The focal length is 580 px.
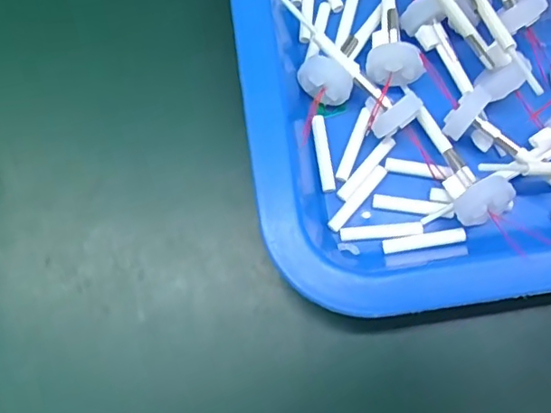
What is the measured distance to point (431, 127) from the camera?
214 millimetres

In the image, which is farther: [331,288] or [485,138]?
[485,138]

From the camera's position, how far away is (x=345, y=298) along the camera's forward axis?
7.17 inches

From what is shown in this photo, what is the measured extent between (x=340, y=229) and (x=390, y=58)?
66mm

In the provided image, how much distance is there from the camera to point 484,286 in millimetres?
180

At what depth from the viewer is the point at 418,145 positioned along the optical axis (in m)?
0.214

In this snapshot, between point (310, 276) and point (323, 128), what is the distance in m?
0.065

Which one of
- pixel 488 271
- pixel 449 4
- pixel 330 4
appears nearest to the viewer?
pixel 488 271

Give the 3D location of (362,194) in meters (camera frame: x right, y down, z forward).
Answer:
(0.033, -0.004, 0.216)

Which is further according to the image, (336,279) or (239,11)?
(239,11)

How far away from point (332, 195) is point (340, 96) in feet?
0.123

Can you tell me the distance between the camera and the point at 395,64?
209mm

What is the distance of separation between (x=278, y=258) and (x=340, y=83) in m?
0.073

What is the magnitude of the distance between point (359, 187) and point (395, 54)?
5.1 cm

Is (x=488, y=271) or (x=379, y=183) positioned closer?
(x=488, y=271)

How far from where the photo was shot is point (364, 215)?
21.6cm

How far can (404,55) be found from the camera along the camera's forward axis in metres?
0.209

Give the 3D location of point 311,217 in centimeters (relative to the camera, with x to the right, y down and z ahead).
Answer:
(1.4, 0.4, 21.5)

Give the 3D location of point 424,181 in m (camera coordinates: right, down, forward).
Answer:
(0.056, -0.009, 0.214)

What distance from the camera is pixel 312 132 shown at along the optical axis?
8.77 inches

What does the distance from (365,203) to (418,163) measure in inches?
0.98

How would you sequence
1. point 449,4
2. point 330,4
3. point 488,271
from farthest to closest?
point 330,4
point 449,4
point 488,271

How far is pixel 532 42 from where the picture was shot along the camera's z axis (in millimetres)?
210
